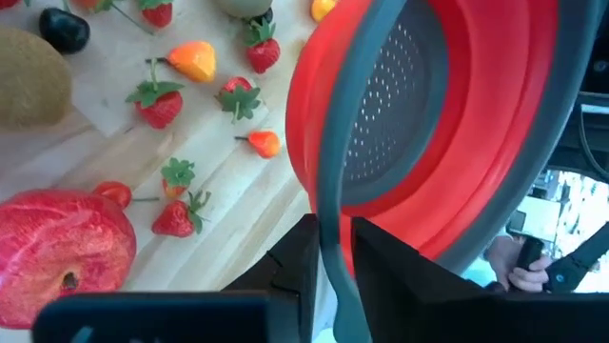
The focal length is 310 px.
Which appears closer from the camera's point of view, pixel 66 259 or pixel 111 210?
pixel 66 259

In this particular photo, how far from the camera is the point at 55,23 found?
0.172m

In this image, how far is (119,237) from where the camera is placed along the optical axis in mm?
179

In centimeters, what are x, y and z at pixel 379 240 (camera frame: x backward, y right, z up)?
(-8.5, 2.0, -1.8)

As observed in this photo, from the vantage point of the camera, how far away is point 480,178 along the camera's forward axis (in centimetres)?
17.9

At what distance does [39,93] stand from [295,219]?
0.317 m

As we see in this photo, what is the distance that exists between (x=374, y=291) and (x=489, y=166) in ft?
0.446

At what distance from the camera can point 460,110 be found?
0.179m

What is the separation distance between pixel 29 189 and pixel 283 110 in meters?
0.238

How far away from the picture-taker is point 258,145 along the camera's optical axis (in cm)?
32.1

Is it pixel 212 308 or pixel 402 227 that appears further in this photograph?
pixel 402 227

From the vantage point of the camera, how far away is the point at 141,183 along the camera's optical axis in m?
0.247

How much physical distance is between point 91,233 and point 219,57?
0.180 m

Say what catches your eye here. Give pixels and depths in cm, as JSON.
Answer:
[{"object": "big magenta-red fruit", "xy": [62, 252], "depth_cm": 15.7}]

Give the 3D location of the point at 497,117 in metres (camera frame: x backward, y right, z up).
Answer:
(-0.174, 0.108, 0.032)

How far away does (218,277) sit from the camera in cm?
33.7

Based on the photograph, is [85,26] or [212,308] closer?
[212,308]

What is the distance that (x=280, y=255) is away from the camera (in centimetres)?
7.4
